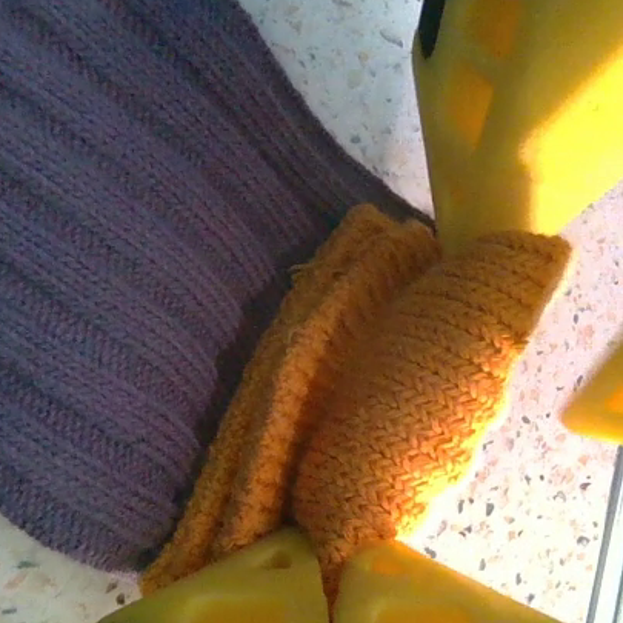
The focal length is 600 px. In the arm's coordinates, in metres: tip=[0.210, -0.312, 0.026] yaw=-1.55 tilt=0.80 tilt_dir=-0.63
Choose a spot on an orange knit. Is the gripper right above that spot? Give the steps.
Orange knit: at (368, 399)
Spot straight below the gripper: (279, 550)
Offset right in the picture ≈ -0.001 m
Offset up in the picture ≈ 0.026 m
Picture right, in the arm's axes = (cos(yaw), sin(yaw)) = (cos(-1.55), sin(-1.55)) = (0.021, -1.000)
Picture up, in the arm's axes = (-sin(yaw), cos(yaw)) = (1.000, 0.021)
Move = offset right · picture right + offset up · picture up = -0.001 · (0.021, -1.000) + 0.026 · (1.000, 0.021) = (0.026, 0.002) m
New position = tip + move = (0.210, -0.312) + (0.026, 0.002) = (0.236, -0.310) m
Distance to move = √(0.026² + 0.002²) = 0.026 m
Lined up (within 0.02 m)? 0.026 ≥ 0.02, so no
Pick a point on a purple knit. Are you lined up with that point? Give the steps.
Purple knit: at (83, 176)
Spot straight below the gripper: (279, 550)
Offset right in the picture ≈ -0.038 m
Offset up in the picture ≈ 0.060 m
Picture right, in the arm's axes = (cos(yaw), sin(yaw)) = (cos(-1.55), sin(-1.55)) = (0.021, -1.000)
Picture up, in the arm's axes = (-sin(yaw), cos(yaw)) = (1.000, 0.021)
Move = offset right · picture right + offset up · picture up = -0.038 · (0.021, -1.000) + 0.060 · (1.000, 0.021) = (0.059, 0.039) m
New position = tip + move = (0.210, -0.312) + (0.059, 0.039) = (0.269, -0.273) m
Distance to move = √(0.059² + 0.039²) = 0.071 m
Lined up (within 0.02 m)? 0.071 ≥ 0.02, so no
